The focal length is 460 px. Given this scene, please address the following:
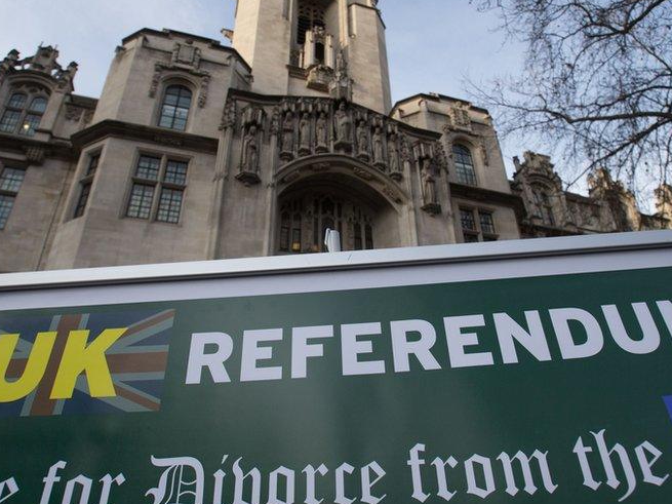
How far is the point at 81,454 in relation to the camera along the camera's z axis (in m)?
2.71

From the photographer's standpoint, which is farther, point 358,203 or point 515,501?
point 358,203

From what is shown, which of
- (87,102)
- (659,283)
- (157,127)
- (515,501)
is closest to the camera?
(515,501)

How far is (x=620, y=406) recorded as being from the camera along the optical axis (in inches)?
100

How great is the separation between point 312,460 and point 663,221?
41.9 feet

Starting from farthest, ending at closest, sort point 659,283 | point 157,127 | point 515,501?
1. point 157,127
2. point 659,283
3. point 515,501

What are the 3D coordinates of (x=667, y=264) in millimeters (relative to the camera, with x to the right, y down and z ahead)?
(2191, 80, 2949)

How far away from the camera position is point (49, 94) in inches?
712

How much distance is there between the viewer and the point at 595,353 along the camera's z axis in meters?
2.72

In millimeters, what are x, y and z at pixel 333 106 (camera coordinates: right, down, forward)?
(-43, -5280, 16693)

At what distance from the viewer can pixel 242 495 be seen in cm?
252

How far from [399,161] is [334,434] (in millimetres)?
14624

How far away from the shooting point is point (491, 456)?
249 cm

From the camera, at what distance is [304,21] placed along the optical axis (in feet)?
86.4

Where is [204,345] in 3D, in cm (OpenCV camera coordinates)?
(-83, 59, 301)

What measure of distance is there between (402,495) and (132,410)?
5.33ft

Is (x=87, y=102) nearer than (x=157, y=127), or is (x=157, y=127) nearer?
(x=157, y=127)

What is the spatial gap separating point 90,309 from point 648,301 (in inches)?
143

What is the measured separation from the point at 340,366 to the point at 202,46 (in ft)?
61.2

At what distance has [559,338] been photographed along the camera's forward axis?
110 inches

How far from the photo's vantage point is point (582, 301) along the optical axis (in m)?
2.90

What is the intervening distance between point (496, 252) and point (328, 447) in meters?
1.63
